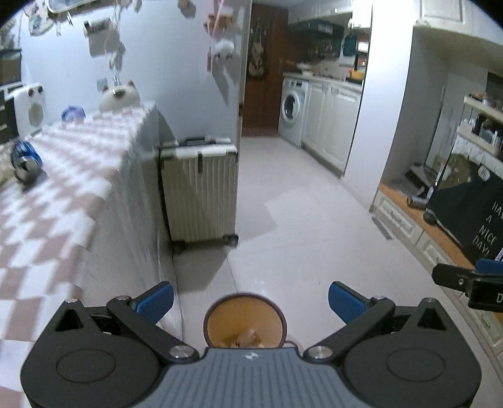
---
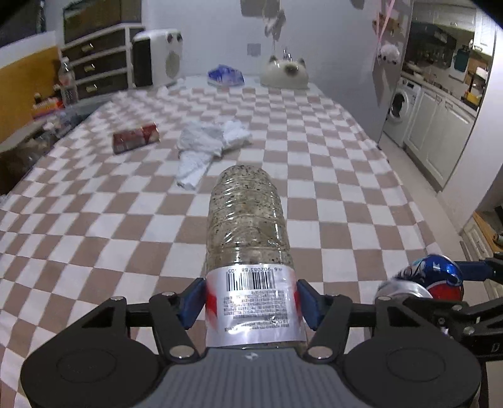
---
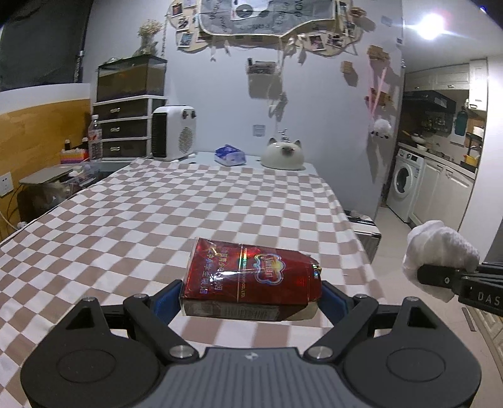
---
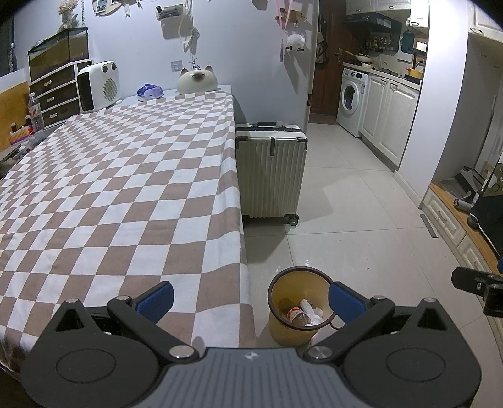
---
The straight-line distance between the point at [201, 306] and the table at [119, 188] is 9.7 in.
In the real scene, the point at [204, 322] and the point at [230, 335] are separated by 0.9 in, point to point.
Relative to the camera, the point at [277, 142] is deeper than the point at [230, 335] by 33.0 in.
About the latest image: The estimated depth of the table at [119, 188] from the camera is 12.5 in.
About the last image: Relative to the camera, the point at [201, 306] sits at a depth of 7.2 in.
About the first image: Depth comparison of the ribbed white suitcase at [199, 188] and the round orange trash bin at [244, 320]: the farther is the ribbed white suitcase.
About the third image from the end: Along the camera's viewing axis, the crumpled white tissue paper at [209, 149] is 12.9 in out.
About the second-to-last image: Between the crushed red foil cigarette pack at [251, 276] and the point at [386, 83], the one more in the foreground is the crushed red foil cigarette pack at [251, 276].
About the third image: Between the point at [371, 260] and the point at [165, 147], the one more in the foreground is the point at [165, 147].
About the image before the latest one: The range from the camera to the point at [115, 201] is 20.2 in.
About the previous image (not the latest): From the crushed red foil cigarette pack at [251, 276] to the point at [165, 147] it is 32.3 in.
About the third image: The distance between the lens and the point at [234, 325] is 9.8 in.
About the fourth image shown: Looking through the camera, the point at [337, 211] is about 57.2 in away.
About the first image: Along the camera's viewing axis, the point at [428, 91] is 42.1 in out.
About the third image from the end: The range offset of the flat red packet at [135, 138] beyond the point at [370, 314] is 10.7 in.
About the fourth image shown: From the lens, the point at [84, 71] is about 23.6 in away.
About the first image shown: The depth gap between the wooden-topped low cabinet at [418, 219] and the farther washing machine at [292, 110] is 51.0 in.
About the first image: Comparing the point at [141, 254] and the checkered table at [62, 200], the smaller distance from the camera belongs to the checkered table at [62, 200].
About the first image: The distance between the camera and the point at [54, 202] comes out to 8.7 in.
